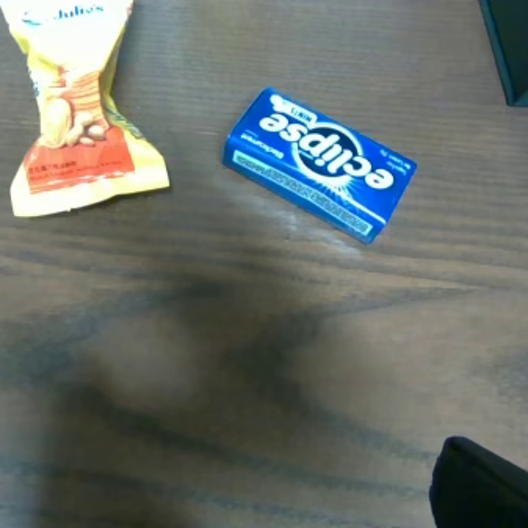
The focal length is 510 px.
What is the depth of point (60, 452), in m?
0.188
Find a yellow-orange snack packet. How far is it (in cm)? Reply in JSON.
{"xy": [91, 162], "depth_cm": 21.0}
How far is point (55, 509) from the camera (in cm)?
18.0
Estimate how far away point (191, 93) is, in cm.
25.5
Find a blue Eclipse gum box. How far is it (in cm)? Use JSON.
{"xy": [304, 155], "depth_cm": 21.5}
